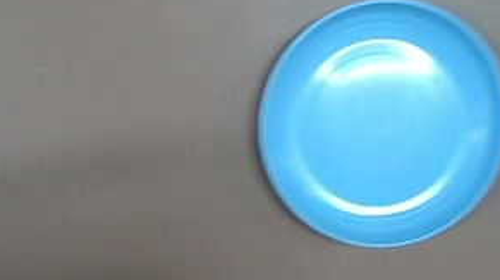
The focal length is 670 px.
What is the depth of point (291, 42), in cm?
53.8
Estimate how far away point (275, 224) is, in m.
0.569
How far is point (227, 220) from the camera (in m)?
0.569
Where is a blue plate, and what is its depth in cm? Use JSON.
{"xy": [387, 103], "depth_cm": 54.4}
